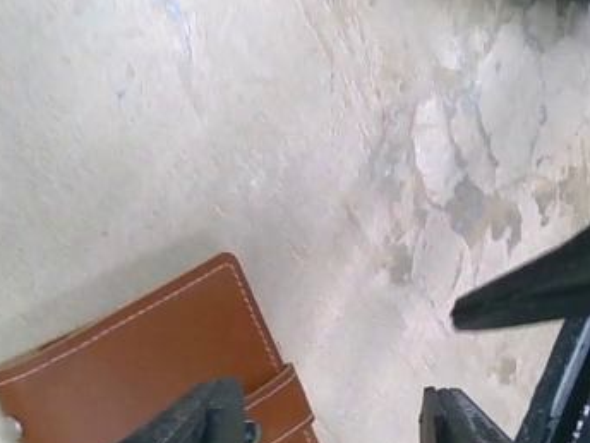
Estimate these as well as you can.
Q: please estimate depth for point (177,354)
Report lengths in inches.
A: 8.8 in
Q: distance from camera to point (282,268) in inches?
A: 10.2 in
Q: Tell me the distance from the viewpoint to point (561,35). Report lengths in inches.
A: 14.0 in
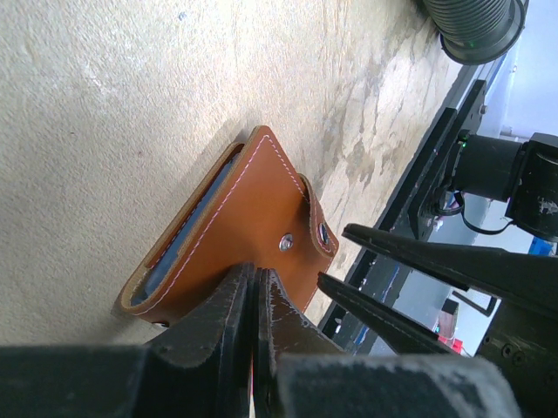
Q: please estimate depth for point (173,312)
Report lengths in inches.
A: 4.9 in
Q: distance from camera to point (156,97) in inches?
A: 4.4 in
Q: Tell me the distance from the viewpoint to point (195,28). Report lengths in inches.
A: 4.5 in
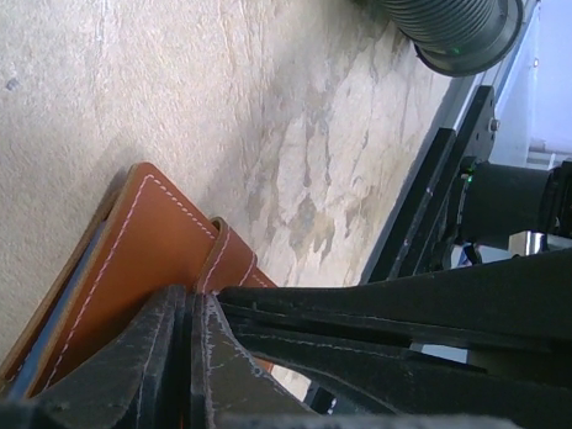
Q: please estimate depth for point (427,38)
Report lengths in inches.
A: 10.2 in
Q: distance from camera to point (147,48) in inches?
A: 5.5 in
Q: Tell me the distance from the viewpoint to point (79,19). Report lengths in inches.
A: 4.7 in
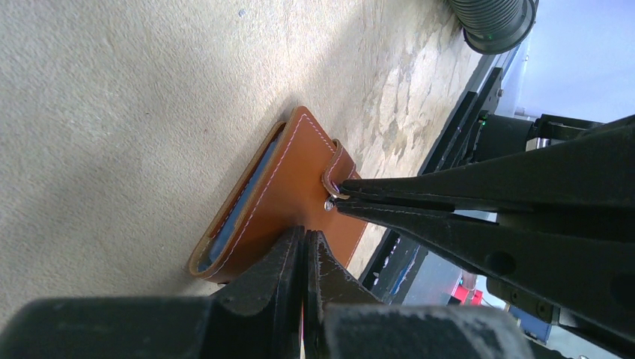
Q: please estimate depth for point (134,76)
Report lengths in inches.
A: 3.5 in
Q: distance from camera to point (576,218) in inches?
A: 3.5 in
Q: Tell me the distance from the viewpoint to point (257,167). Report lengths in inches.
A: 5.3 in
